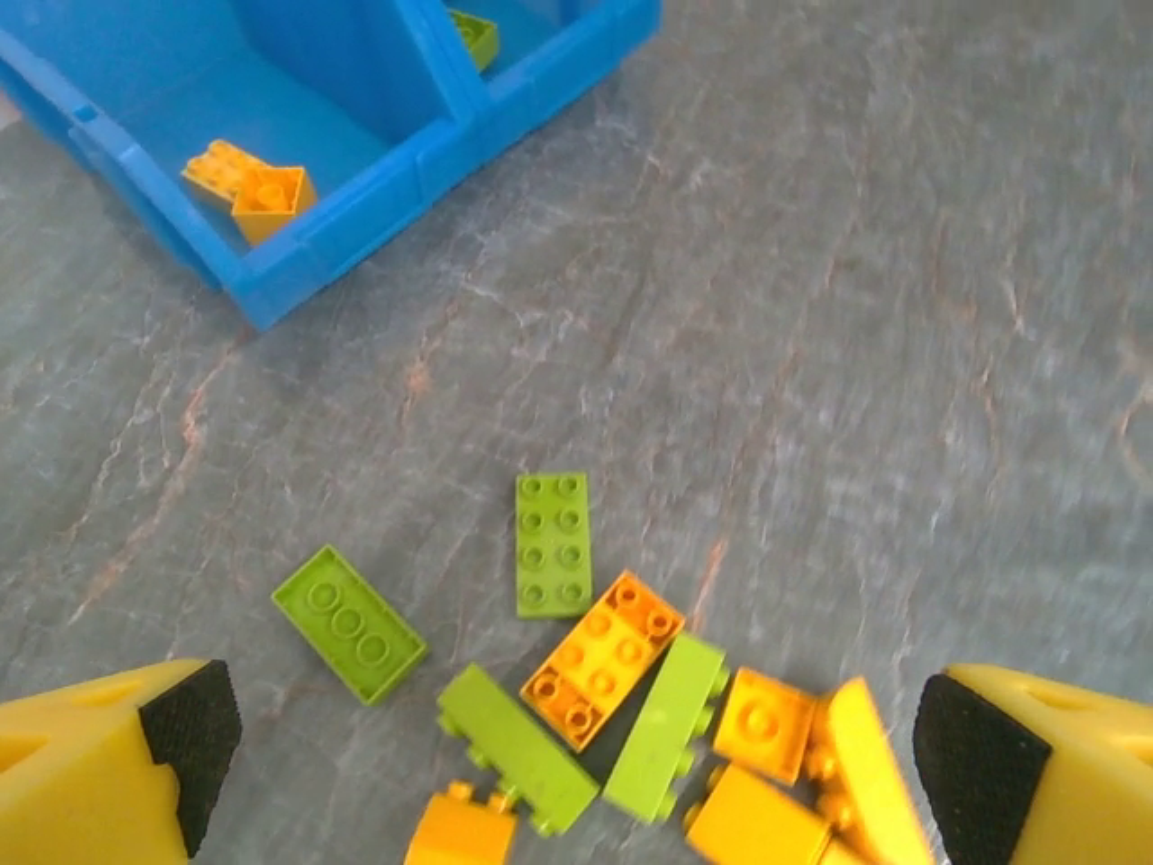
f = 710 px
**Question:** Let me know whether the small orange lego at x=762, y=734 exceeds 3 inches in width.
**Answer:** No

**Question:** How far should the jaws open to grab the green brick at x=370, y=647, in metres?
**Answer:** 0.033

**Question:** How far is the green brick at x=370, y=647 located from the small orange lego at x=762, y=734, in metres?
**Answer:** 0.158

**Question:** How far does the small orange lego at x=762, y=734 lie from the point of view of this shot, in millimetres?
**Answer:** 269

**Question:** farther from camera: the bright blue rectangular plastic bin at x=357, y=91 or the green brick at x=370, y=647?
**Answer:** bright blue rectangular plastic bin

